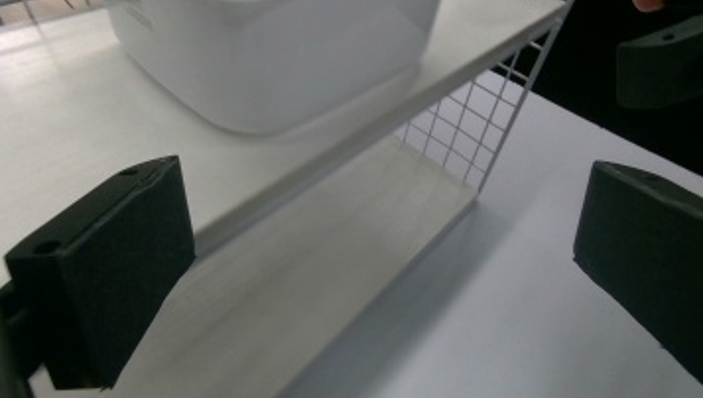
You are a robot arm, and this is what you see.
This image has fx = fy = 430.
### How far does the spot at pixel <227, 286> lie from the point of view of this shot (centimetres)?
31.9cm

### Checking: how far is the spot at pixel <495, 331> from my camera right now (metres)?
0.335m

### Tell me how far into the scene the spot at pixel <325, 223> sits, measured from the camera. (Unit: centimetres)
36.9cm

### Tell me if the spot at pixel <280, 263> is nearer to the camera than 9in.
No

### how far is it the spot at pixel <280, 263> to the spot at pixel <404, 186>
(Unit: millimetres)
141mm

